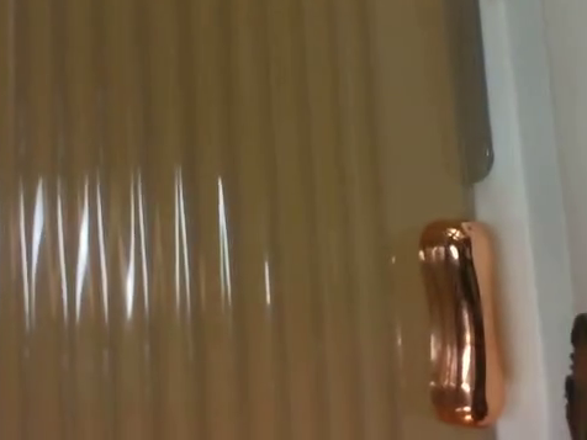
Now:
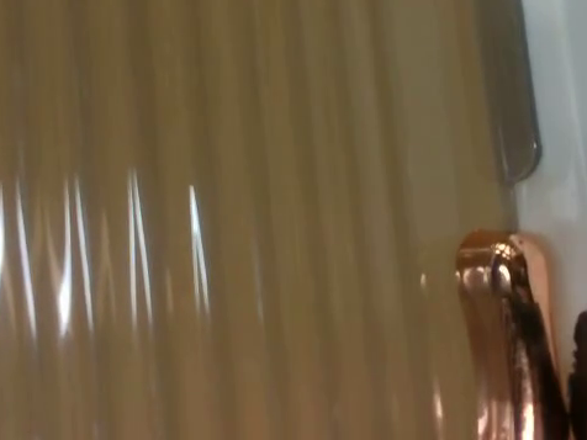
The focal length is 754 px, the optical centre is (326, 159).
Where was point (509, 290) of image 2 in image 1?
[457, 263]
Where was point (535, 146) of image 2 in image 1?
[488, 154]
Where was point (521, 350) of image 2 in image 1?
[463, 308]
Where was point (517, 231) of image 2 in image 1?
[470, 221]
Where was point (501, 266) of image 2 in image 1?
[452, 246]
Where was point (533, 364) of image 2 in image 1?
[471, 318]
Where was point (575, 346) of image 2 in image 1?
on the gripper
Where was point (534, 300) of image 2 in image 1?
[478, 272]
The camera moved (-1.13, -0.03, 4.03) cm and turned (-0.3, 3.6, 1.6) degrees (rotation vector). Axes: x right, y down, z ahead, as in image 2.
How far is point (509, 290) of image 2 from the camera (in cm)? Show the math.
In image 1: (457, 263)
Lens distortion: small
With the camera's turn undone = (457, 263) rotated by (0.3, -3.6, -1.6) degrees = (411, 255)
Parallax in x = 411 - 509 = -98 px
Pixels from centre = 411 - 326 = 85 px
Depth = (focal length · move right - pixels from centre · move ahead) / parallax = (754 · (-1.13) - 85 · 4.03) / (-98) = (-852.02 - 342.55) / (-98) = -1194.57 / (-98) = 12.2 cm
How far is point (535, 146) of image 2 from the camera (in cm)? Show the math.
In image 1: (488, 154)
Lens distortion: small
With the camera's turn undone = (488, 154) rotated by (0.3, -3.6, -1.6) degrees = (439, 146)
Parallax in x = 439 - 535 = -96 px
Pixels from centre = 439 - 326 = 113 px
Depth = (focal length · move right - pixels from centre · move ahead) / parallax = (754 · (-1.13) - 113 · 4.03) / (-96) = (-852.02 - 455.39) / (-96) = -1307.41 / (-96) = 13.6 cm
